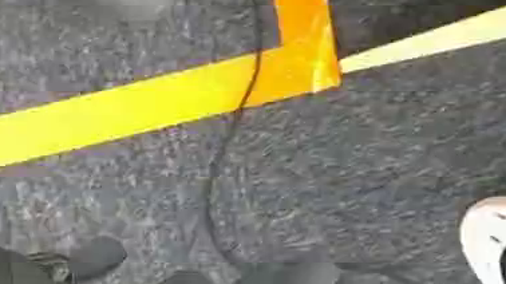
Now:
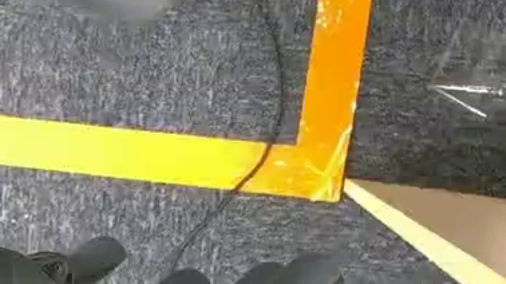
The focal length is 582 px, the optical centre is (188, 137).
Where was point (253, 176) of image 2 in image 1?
[253, 88]
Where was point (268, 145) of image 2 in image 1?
[257, 55]
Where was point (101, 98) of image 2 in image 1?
[82, 66]
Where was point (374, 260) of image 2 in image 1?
[392, 128]
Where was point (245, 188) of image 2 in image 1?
[249, 102]
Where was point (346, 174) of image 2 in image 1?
[338, 57]
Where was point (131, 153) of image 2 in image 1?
[130, 108]
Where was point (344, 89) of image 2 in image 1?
out of view
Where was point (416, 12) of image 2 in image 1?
out of view
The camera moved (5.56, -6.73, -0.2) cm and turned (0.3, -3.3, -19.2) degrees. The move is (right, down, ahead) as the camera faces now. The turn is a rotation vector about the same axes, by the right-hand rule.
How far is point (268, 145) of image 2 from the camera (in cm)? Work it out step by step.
Same point in image 1: (257, 55)
Lens distortion: small
Corrected for the turn = (257, 55) rotated by (-0.3, 3.3, 19.2) degrees = (314, 90)
Shift in y = 90 - 145 = -55 px
Pixels from centre = 90 - 137 = -47 px
Depth = (focal length * move down - pixels from centre * move ahead) / shift = (582 * (-6.73) - (-47) * (-0.2)) / (-55) = (-3916.86 - 9.4) / (-55) = -3926.26 / (-55) = 71.4 cm
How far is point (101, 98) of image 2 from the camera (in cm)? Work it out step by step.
Same point in image 1: (82, 66)
Lens distortion: small
Corrected for the turn = (82, 66) rotated by (-0.3, 3.3, 19.2) degrees = (144, 44)
Shift in y = 44 - 98 = -54 px
Pixels from centre = 44 - 137 = -93 px
Depth = (focal length * move down - pixels from centre * move ahead) / shift = (582 * (-6.73) - (-93) * (-0.2)) / (-54) = (-3916.86 - 18.6) / (-54) = -3935.46 / (-54) = 72.9 cm
